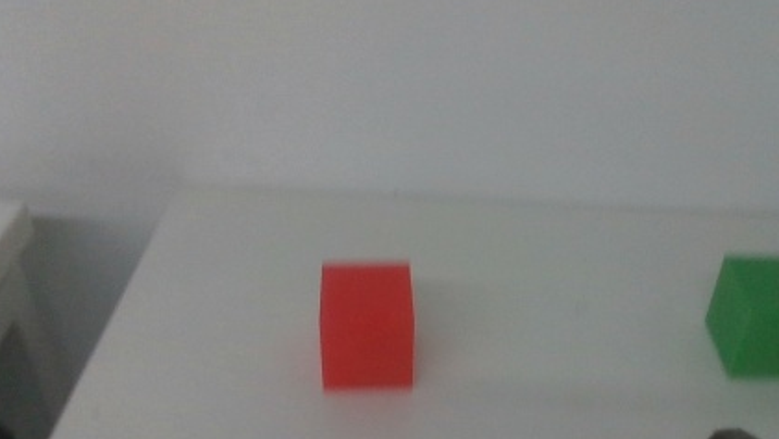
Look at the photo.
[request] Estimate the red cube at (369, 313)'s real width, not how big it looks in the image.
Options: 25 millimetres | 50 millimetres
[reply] 50 millimetres
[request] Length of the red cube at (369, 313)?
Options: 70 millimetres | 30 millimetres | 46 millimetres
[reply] 70 millimetres
